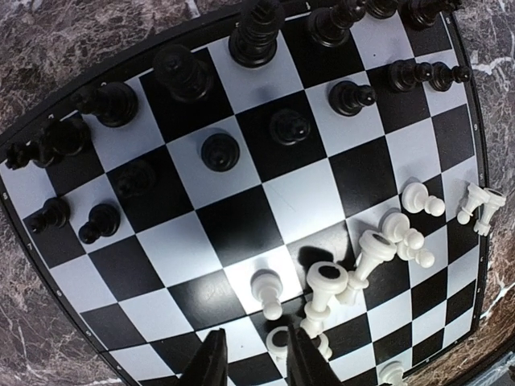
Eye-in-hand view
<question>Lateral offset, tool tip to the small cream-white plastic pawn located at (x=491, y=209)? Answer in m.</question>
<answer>Right 0.144 m</answer>
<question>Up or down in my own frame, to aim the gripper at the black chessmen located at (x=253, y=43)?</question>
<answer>Up</answer>
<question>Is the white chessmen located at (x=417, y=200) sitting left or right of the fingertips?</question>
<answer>Right</answer>
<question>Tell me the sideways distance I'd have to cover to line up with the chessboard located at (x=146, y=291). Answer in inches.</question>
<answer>Left 2.2 in</answer>
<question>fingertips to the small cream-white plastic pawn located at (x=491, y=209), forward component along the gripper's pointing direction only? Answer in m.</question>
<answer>~0.047 m</answer>
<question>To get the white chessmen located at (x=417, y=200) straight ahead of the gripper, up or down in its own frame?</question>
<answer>Up</answer>
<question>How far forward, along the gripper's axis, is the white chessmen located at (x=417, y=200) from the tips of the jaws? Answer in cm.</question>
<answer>~4.5 cm</answer>
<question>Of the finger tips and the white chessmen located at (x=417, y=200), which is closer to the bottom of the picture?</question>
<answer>The finger tips</answer>
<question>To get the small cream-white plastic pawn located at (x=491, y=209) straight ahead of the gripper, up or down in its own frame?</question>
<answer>Up</answer>
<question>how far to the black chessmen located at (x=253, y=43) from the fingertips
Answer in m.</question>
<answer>~0.104 m</answer>
